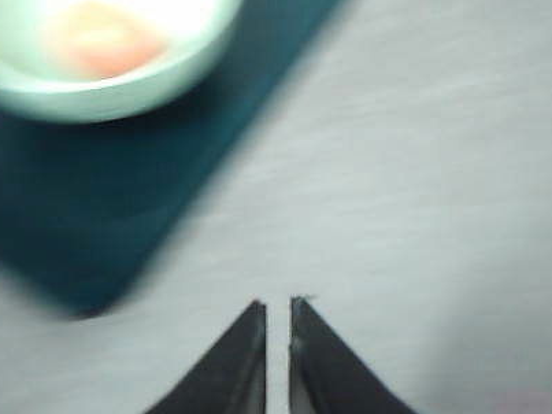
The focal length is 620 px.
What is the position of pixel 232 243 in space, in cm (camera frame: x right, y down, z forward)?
(-2.1, 1.7, 30.0)

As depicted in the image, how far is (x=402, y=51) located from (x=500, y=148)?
3.28 inches

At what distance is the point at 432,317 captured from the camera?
0.942ft

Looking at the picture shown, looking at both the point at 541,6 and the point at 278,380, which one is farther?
the point at 541,6

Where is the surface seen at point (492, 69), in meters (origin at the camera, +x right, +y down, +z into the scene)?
(0.128, -0.081, 0.363)

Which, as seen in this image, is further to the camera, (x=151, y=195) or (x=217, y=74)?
(x=217, y=74)

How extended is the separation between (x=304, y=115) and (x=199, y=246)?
0.315 feet

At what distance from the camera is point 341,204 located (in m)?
0.31

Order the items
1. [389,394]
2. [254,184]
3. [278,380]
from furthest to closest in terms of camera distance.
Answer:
[254,184], [278,380], [389,394]

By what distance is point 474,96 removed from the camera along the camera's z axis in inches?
13.85

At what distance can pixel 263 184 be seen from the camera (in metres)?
0.32

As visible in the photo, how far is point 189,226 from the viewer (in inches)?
11.97

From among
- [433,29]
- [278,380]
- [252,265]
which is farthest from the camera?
[433,29]

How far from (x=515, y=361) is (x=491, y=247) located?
0.06 metres

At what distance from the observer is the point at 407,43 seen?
37.0 centimetres

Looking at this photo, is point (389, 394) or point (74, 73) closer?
point (389, 394)

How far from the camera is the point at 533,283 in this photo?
0.976ft

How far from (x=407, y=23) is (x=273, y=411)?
0.798 feet

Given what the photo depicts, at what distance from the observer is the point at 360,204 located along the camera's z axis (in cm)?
31.4

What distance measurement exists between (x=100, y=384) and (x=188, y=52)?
15.2 centimetres

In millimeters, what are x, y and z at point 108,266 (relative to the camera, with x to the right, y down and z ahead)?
(-76, 27, 285)

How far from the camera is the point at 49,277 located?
0.28 metres

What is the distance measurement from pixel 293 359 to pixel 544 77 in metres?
0.32
